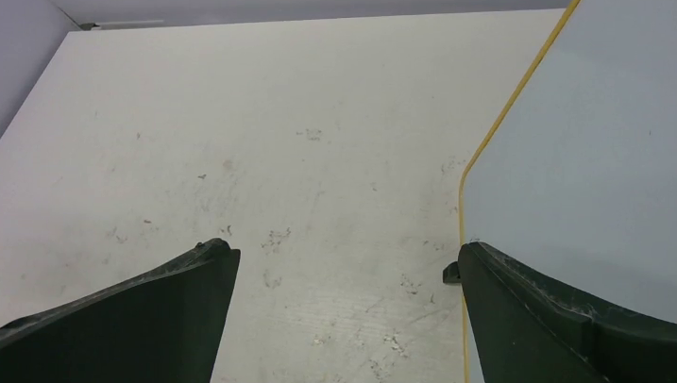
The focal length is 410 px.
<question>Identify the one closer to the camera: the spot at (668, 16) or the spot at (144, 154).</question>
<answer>the spot at (668, 16)</answer>
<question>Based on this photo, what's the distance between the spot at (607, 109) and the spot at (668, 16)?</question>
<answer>roughly 45 mm</answer>
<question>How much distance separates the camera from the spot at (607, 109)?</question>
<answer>roughly 189 mm</answer>
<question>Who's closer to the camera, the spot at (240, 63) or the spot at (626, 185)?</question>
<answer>the spot at (626, 185)</answer>
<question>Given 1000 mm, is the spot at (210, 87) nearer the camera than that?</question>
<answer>yes</answer>
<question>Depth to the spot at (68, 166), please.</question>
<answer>roughly 645 mm</answer>
